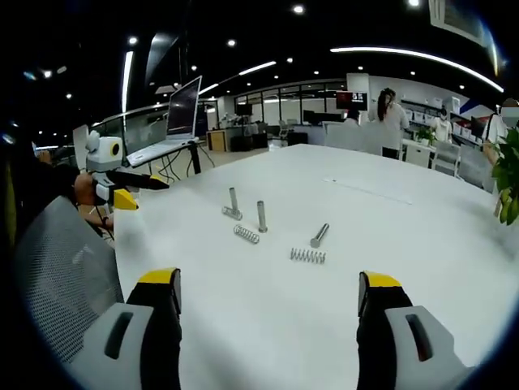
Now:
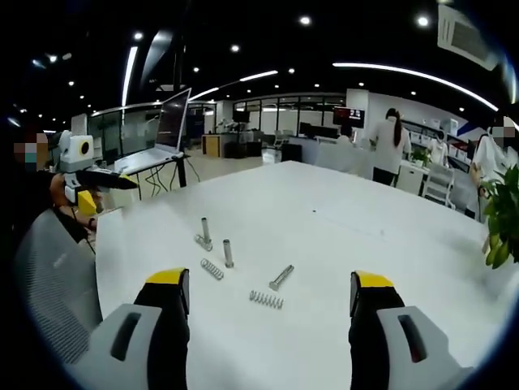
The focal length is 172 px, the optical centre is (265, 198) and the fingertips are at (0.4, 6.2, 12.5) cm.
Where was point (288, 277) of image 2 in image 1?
[326, 234]
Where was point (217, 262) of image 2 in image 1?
[251, 228]
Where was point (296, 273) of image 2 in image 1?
[332, 230]
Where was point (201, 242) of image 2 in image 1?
[230, 213]
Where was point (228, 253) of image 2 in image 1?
[261, 217]
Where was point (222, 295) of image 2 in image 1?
[260, 257]
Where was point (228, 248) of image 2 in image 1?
[262, 210]
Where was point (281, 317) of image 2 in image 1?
[325, 270]
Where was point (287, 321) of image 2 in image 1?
[332, 273]
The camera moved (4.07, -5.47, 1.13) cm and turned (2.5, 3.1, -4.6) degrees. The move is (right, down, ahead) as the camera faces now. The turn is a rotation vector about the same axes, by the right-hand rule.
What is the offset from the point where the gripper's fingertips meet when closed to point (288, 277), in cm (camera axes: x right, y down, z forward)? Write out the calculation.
Match in image 1: (326, 234)
Lens distortion: too large to triangulate
Depth by eye ≈ 28.0 cm
Right of the camera ≈ 4.0 cm
Down from the camera ≈ 13.9 cm
From the fingertips = (right, down, depth) − fingertips = (4.0, 13.9, 28.0) − (0.4, 6.2, 12.5) = (3.6, 7.7, 15.5) cm
Between the fingers? no
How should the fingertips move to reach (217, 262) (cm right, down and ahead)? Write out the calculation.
Match in image 1: (251, 228)
Lens distortion: too large to triangulate
Depth by eye ≈ 30.4 cm
Right of the camera ≈ -9.2 cm
Down from the camera ≈ 12.2 cm
From the fingertips = (right, down, depth) − fingertips = (-9.2, 12.2, 30.4) − (0.4, 6.2, 12.5) = (-9.6, 6.0, 17.9) cm
Between the fingers? no
